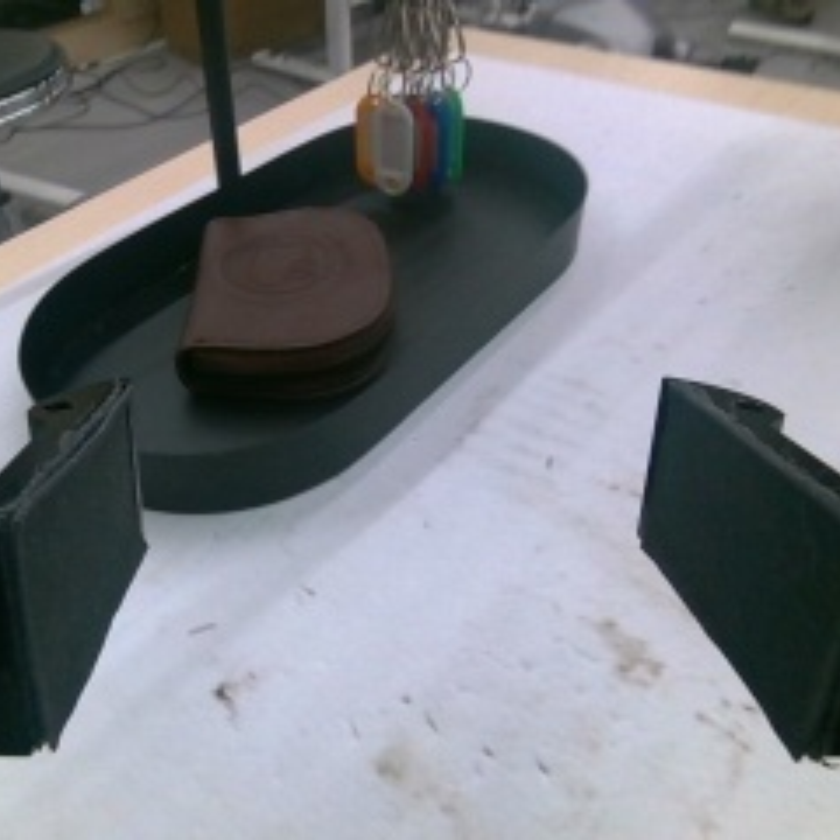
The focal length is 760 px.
What's the grasp width for the brown leather pouch?
about 80 millimeters
Kindly provide the distance between the brown leather pouch located at [285, 334] and the black oval tray located at [481, 243].
about 141 millimeters
